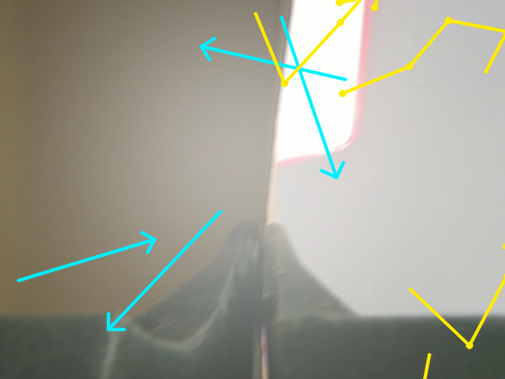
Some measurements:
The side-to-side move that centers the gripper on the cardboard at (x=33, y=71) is 91 millimetres left.
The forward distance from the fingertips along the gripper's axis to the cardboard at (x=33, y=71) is 67 millimetres.
